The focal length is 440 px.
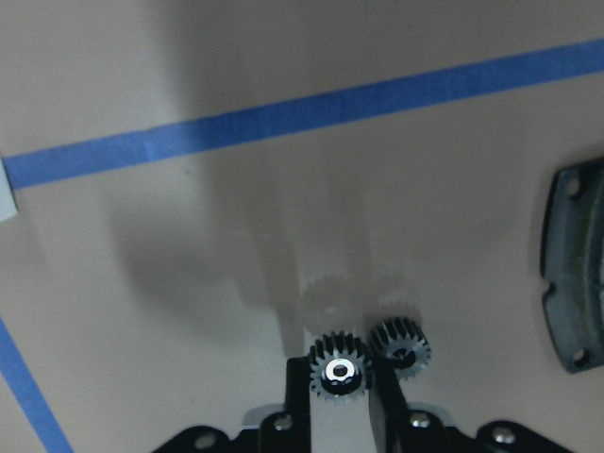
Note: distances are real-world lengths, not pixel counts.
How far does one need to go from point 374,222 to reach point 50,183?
0.103 m

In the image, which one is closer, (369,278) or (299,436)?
(299,436)

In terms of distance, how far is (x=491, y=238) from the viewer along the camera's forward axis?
0.509ft

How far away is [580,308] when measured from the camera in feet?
0.536

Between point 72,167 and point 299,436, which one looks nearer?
point 299,436

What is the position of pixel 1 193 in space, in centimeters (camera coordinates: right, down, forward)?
(-9.0, -1.0, 12.9)

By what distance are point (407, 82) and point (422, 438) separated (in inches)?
3.88

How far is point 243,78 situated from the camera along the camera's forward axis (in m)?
0.127

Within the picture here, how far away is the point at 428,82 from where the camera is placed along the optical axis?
13.3 centimetres

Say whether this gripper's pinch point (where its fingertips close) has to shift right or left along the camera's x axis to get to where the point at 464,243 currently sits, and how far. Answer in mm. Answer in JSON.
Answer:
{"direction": "right", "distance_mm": 44}

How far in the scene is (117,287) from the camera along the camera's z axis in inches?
5.85

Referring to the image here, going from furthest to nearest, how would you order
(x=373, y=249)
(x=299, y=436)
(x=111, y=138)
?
(x=373, y=249) > (x=111, y=138) > (x=299, y=436)

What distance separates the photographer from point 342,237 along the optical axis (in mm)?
149

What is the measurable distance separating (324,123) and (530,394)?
146 millimetres

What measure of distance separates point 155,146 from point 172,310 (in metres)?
0.058

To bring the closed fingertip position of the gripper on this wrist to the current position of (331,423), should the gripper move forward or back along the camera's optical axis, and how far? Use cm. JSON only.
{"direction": "forward", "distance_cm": 2.1}

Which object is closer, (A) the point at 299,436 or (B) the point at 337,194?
(A) the point at 299,436

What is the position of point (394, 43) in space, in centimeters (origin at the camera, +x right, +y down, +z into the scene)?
(2.6, -5.4, 12.8)

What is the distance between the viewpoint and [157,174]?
13.5cm

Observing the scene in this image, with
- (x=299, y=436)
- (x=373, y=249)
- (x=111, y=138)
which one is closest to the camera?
(x=299, y=436)

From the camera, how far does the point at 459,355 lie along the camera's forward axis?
6.84 inches

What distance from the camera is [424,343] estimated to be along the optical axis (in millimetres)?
157

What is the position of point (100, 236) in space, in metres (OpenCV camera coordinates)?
(-0.066, 0.003, 0.141)

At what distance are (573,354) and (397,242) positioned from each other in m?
0.090

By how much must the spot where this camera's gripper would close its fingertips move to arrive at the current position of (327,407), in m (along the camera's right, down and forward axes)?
(-0.003, 0.015, 0.017)

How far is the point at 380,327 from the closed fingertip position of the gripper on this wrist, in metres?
0.026

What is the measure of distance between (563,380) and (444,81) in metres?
0.138
